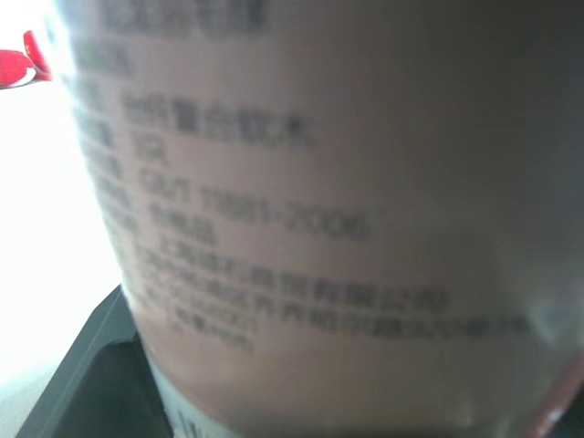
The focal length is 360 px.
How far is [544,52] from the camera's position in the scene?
35mm

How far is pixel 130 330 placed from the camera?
0.06m

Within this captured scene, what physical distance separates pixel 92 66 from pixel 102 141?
0.034 feet

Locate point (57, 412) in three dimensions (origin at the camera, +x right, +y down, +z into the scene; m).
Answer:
(-0.035, 0.029, 0.053)

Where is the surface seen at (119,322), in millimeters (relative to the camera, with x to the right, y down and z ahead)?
(-30, 19, 63)

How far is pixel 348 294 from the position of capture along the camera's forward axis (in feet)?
0.15

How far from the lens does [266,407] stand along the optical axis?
5.9 centimetres

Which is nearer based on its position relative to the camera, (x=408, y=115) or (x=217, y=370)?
(x=408, y=115)

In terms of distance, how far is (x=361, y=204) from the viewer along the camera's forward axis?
1.61 inches

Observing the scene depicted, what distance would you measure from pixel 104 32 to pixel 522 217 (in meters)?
0.06

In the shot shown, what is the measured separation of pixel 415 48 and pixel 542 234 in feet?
0.09

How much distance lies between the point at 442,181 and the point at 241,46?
0.03m

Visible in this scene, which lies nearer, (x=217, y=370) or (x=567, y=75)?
(x=567, y=75)

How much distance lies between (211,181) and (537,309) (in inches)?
1.85

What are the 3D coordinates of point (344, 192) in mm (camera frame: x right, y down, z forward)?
(6, -3, 41)

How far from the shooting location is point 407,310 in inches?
1.81

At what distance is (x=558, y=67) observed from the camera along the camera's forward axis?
0.115 ft

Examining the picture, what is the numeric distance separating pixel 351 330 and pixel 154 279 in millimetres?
32

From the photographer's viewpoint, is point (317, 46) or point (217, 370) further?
point (217, 370)

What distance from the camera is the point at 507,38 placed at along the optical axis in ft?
0.11

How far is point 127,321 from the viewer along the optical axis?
0.06m
